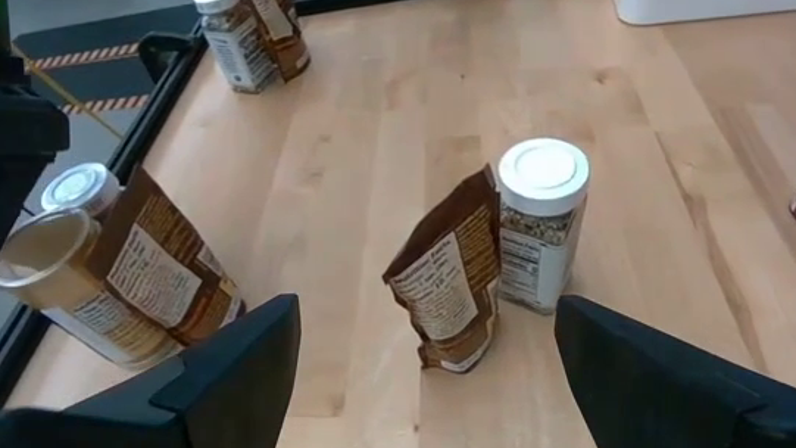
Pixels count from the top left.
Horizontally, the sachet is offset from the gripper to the right.
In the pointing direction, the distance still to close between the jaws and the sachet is 120 mm.
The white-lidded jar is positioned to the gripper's right.
